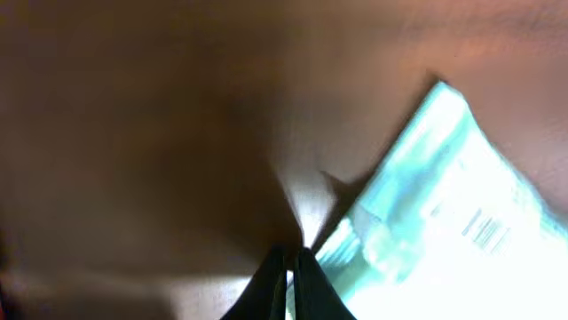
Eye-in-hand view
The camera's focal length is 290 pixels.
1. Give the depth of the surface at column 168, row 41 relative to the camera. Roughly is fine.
0.07 m
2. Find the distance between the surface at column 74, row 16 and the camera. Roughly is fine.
0.06 m
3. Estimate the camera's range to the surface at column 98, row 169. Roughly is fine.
0.08 m
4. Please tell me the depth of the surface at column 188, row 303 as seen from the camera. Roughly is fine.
0.09 m
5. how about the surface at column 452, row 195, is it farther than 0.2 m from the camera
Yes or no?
no
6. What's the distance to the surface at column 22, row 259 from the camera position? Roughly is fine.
0.08 m
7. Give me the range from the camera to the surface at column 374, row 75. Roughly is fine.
0.08 m
